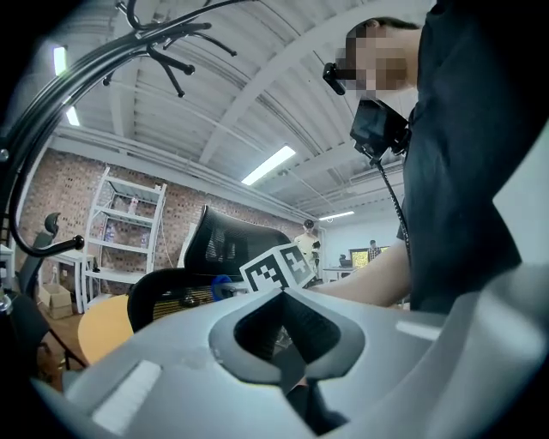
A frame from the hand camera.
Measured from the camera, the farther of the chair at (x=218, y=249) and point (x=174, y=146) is point (x=174, y=146).
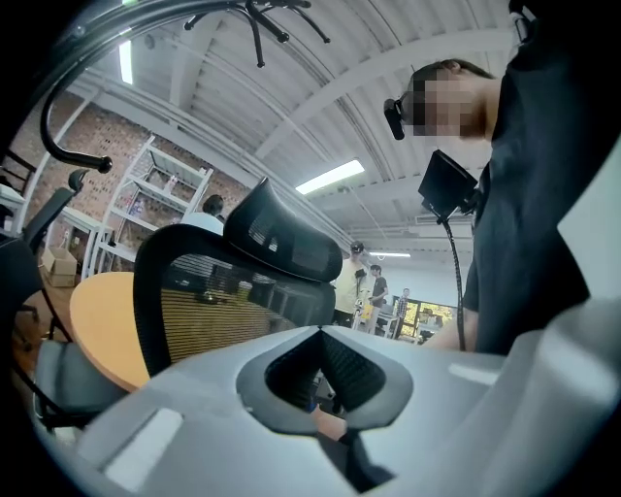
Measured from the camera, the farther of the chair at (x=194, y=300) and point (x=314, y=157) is point (x=314, y=157).
